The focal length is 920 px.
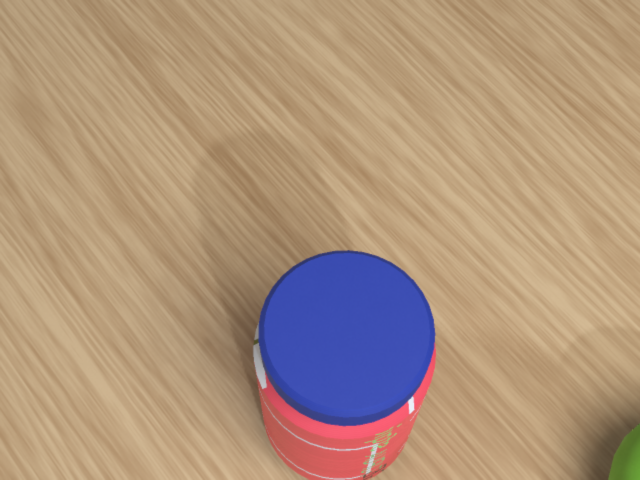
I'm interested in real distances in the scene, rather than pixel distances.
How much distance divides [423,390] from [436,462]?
87 millimetres

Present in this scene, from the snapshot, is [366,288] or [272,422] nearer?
[366,288]

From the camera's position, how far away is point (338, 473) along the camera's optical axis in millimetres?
350

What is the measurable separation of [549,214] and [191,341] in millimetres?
177

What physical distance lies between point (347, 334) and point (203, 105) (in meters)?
0.201

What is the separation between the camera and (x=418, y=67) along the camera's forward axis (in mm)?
470

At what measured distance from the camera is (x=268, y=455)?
382 millimetres

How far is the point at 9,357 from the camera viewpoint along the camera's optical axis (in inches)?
15.73

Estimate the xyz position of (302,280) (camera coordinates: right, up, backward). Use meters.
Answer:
(-0.006, -0.013, -0.304)

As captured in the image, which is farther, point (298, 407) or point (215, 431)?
point (215, 431)

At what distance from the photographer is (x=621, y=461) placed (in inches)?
13.61

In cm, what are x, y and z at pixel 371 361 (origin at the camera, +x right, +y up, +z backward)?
(1.6, -3.9, -29.2)

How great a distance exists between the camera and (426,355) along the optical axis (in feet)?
0.962

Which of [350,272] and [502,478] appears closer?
[350,272]

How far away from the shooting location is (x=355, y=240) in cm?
42.6

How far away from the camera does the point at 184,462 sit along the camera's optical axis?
0.381 metres

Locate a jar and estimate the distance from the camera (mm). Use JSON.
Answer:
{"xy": [343, 364], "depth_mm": 292}

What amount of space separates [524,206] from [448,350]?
0.271ft
